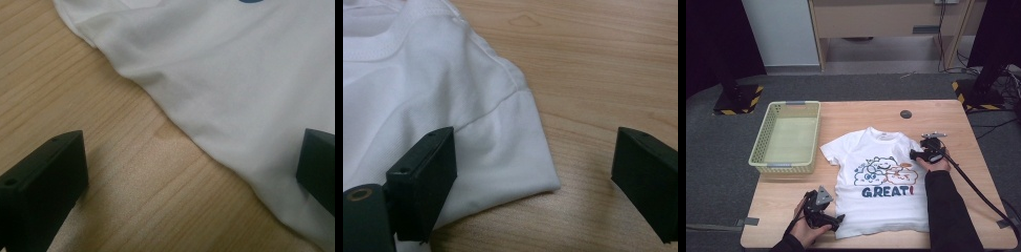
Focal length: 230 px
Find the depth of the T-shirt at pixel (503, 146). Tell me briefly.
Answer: I'd estimate 4.1 in.
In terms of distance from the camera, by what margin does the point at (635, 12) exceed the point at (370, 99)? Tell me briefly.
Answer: by 2.2 in
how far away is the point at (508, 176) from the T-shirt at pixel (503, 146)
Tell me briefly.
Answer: My estimate is 0.6 in.
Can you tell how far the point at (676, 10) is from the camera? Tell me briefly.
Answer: It's about 6.1 in away.
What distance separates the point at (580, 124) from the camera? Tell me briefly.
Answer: About 4.7 in.
